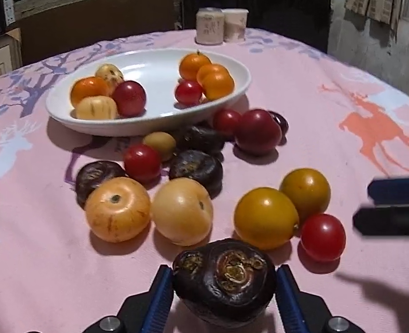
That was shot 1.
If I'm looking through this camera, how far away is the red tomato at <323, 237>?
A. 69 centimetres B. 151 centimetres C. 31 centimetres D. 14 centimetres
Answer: D
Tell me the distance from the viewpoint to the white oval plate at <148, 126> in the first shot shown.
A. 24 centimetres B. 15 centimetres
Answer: A
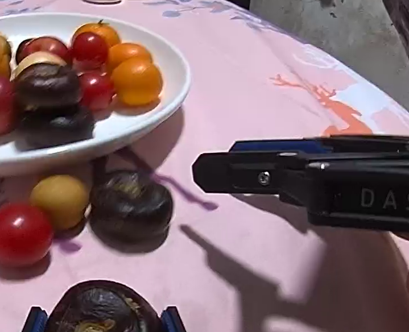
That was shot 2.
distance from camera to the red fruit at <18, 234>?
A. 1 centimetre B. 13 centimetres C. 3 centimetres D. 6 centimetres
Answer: B
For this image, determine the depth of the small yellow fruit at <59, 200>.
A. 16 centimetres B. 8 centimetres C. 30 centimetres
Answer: A
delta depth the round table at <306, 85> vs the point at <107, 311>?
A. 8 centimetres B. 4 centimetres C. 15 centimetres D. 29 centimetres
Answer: D
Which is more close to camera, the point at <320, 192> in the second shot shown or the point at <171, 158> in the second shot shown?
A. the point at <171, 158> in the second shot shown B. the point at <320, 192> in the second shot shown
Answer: B
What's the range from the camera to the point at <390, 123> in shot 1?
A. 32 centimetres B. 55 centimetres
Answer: A
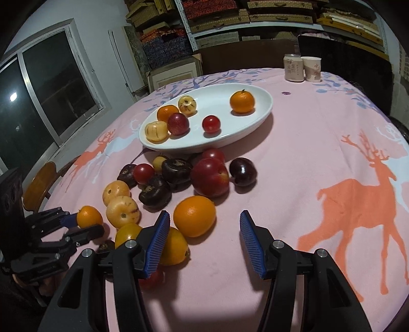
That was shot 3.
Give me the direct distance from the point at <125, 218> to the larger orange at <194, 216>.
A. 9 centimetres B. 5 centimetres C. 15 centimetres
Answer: A
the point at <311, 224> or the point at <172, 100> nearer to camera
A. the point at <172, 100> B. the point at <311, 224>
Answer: B
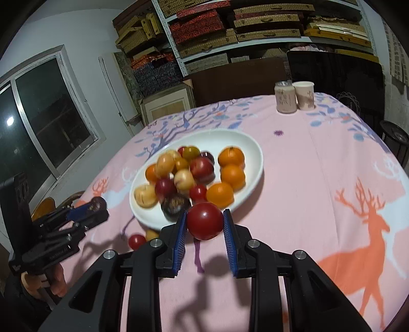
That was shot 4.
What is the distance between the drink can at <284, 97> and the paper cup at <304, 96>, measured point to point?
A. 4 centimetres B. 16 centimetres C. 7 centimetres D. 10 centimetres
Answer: C
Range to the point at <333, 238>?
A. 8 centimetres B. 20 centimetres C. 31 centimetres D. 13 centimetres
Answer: D
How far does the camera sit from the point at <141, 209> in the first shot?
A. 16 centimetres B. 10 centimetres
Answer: A
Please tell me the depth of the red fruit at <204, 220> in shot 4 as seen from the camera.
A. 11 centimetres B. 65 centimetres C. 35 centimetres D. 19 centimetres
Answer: A
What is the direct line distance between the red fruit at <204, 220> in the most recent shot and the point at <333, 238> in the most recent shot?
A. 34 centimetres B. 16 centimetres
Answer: B
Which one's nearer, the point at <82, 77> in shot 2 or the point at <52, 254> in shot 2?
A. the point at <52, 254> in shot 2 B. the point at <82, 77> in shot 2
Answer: A
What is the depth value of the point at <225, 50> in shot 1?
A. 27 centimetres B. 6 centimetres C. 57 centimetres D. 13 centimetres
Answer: C
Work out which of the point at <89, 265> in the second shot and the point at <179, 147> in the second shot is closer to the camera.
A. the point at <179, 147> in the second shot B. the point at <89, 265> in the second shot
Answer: B
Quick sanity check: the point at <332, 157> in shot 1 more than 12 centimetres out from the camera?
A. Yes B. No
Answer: A
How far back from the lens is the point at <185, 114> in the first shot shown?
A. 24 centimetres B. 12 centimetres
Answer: A
